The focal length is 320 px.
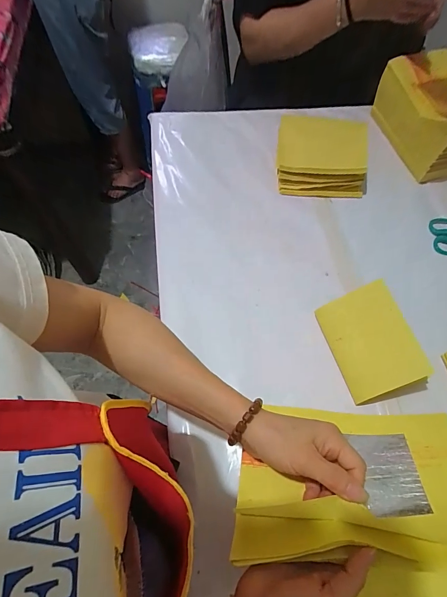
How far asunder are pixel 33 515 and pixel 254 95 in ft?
3.484

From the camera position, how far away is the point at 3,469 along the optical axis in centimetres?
15.4

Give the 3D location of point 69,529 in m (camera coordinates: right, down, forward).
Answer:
(-0.076, 0.116, 0.155)

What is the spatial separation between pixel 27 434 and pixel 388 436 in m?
0.322

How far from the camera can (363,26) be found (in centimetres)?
69.6

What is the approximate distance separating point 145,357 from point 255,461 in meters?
0.151

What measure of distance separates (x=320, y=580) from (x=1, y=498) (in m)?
0.217

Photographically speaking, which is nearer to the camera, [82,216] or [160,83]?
[160,83]

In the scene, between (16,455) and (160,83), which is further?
(160,83)

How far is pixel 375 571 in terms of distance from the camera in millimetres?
257

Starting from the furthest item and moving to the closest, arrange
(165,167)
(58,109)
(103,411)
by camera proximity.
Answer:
(58,109) > (165,167) > (103,411)

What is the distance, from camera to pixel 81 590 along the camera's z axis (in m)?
0.143

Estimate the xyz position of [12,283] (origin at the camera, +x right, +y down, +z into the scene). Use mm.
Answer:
(-143, -6, 244)

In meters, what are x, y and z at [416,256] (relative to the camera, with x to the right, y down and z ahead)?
(0.362, -0.071, 0.578)

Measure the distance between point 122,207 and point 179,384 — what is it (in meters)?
1.895

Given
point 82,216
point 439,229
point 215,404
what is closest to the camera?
point 215,404

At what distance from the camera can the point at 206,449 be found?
0.400 meters

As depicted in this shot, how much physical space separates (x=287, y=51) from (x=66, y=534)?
0.963 m

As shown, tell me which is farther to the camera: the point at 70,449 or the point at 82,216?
the point at 82,216

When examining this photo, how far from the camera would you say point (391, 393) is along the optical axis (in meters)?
0.424

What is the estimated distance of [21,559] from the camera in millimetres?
141

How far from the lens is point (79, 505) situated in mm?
163

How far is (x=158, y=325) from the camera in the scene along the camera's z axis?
1.114 ft
